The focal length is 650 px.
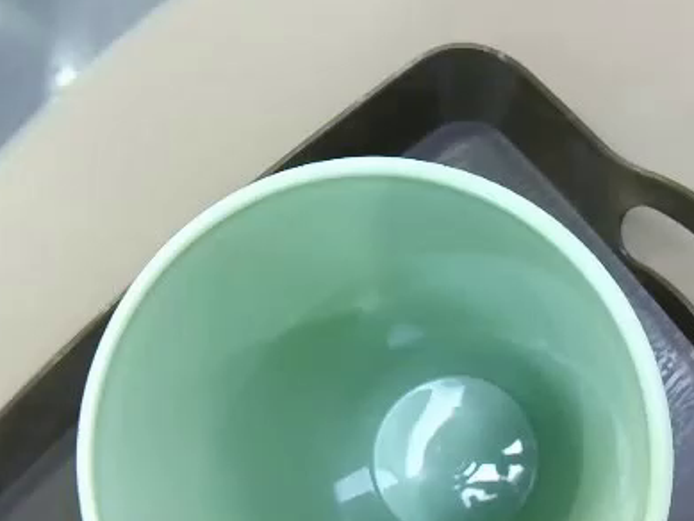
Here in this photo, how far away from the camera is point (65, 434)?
25.4 centimetres

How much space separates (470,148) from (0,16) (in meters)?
1.69

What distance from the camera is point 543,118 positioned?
0.815ft

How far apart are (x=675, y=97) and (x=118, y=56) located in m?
0.27

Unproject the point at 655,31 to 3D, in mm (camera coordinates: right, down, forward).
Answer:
(142, -111, 269)

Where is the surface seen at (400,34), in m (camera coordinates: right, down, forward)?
(0.023, -0.103, 0.284)

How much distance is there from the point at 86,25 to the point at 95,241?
137.5 cm

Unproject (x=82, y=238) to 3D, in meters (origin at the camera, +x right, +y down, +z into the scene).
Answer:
(-0.119, -0.012, 0.277)

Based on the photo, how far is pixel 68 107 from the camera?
300 mm

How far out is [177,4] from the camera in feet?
1.01

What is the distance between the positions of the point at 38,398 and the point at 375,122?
0.605 feet

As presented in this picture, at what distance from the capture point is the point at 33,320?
0.882 feet

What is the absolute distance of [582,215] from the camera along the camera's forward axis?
248 millimetres

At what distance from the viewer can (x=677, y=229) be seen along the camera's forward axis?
24.1 cm

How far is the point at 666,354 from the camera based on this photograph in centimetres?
22.7

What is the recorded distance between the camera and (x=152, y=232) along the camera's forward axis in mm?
273

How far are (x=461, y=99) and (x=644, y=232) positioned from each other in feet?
0.31

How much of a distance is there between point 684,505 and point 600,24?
8.41 inches
